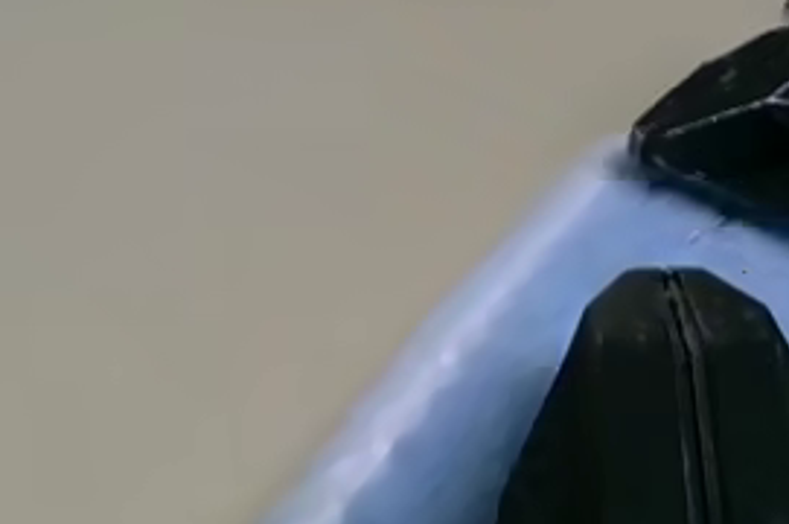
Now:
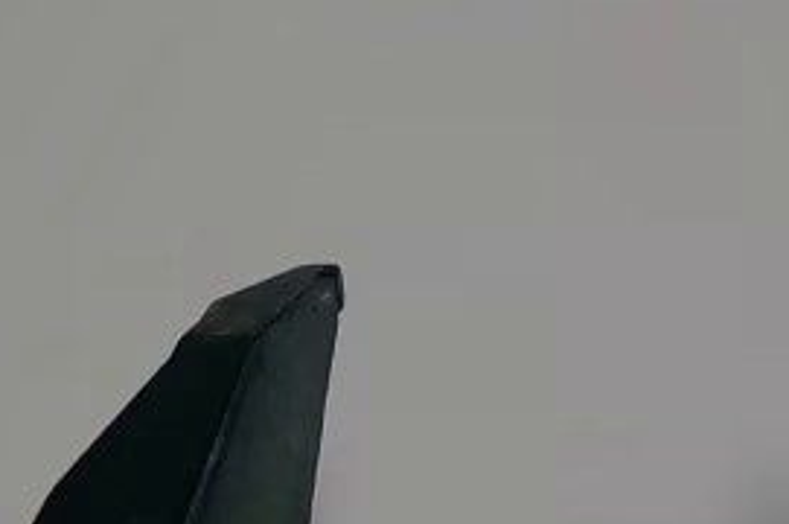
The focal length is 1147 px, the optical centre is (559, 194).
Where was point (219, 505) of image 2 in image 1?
on the gripper
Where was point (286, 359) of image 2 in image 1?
on the gripper
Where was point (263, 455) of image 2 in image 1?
on the gripper
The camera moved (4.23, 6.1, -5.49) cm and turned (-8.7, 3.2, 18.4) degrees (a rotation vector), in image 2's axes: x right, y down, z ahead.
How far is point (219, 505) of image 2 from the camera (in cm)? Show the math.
Match in image 1: it moves with the camera, so can't triangulate
Depth ≈ 7.9 cm
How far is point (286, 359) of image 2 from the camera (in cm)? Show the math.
Match in image 1: it moves with the camera, so can't triangulate
Depth ≈ 10.0 cm
